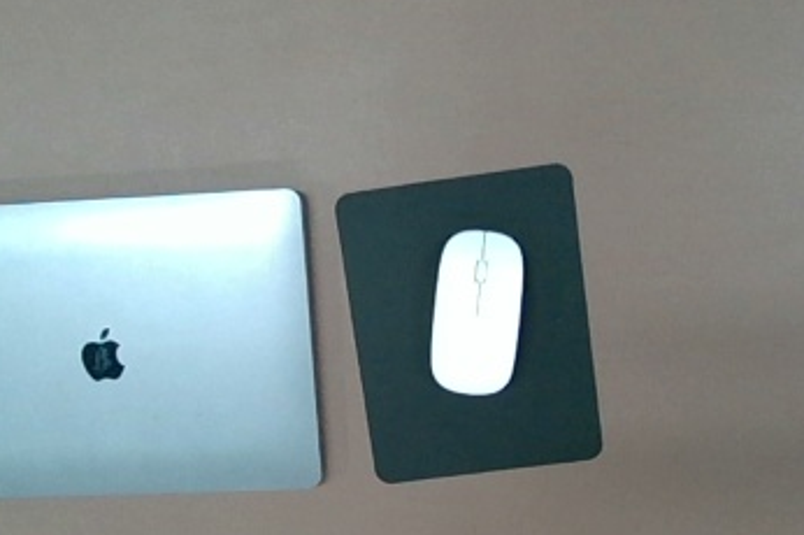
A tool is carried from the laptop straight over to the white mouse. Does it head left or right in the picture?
Right

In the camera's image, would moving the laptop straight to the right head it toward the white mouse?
Yes

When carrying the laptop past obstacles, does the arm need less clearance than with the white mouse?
No

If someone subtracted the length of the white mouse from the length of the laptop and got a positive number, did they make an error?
No

